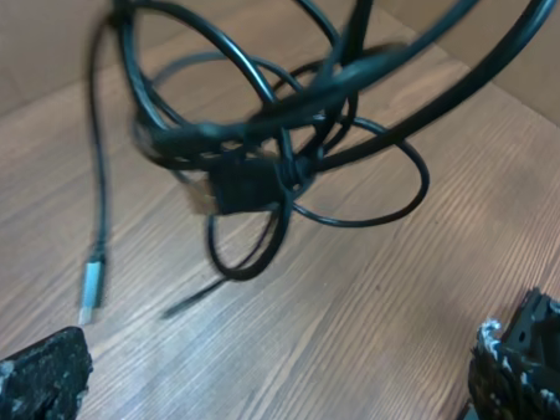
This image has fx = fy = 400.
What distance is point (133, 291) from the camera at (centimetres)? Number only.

50.4

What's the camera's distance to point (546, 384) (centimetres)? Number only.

6.9

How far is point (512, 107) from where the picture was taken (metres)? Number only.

0.821

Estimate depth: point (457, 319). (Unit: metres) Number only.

0.555

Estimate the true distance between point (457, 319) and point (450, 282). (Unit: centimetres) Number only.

5.5

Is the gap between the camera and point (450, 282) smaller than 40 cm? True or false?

False

